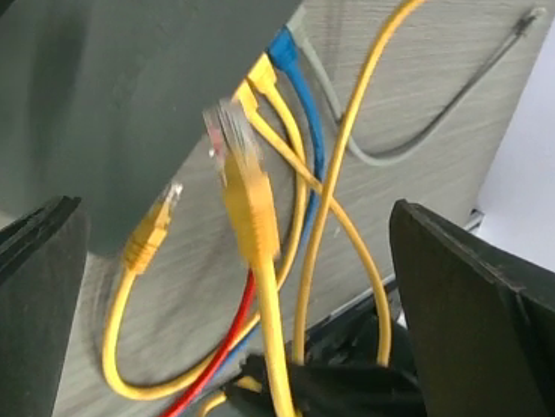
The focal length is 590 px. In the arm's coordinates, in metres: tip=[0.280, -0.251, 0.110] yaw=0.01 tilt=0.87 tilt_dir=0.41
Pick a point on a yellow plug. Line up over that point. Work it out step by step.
Yellow plug: pixel (145, 241)
Where the gripper would land: (84, 120)
Gap right in the image ≈ 0.028 m
Gap up in the image ≈ -0.079 m
Image right, in the arm's axes = (cos(yaw), sin(yaw)) = (cos(0.01), sin(0.01)) = (1.000, 0.010)
Image up, in the arm's axes = (-sin(yaw), cos(yaw)) = (-0.010, 1.000)
Move = gap right · image right + gap up · image up = 0.028 · (1.000, 0.010) + (-0.079) · (-0.010, 1.000) = (0.029, -0.079) m
New position = tip + move = (0.280, -0.251) + (0.029, -0.079) = (0.309, -0.330) m
Length of the move = √(0.029² + (-0.079)²) = 0.084 m
Lined up before the move (within 0.02 m)? 0.084 ≥ 0.02, so no
